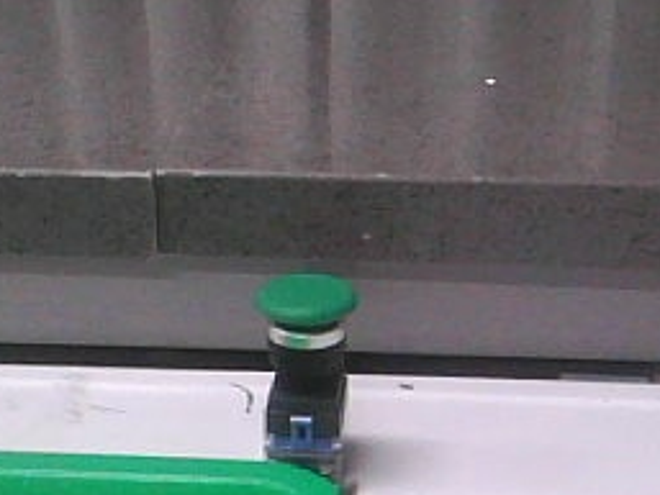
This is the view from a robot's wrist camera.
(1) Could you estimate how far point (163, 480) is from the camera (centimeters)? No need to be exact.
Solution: Roughly 43 cm.
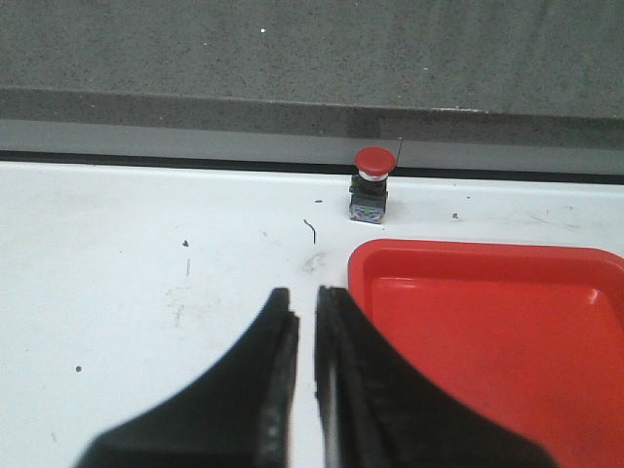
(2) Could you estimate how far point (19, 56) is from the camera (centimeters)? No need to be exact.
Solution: Roughly 53 cm.
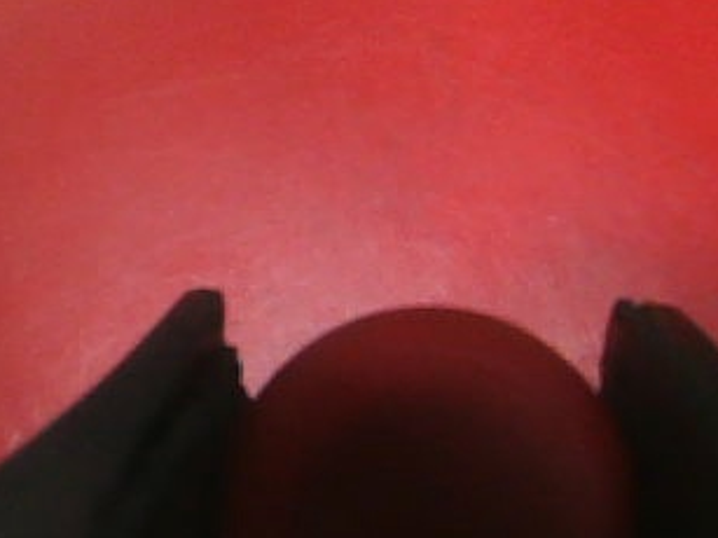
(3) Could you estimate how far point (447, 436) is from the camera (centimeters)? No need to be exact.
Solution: Roughly 11 cm.
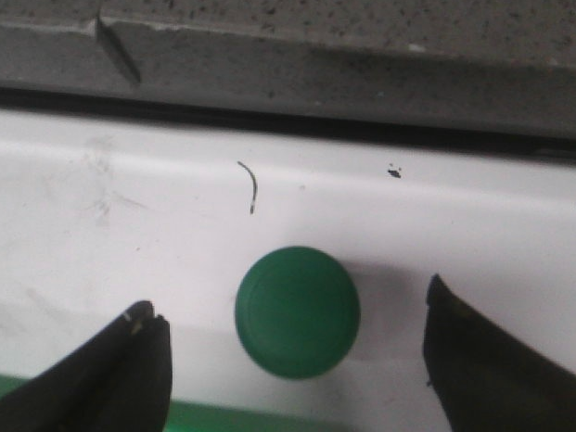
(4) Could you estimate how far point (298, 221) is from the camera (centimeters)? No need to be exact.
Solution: Roughly 22 cm.
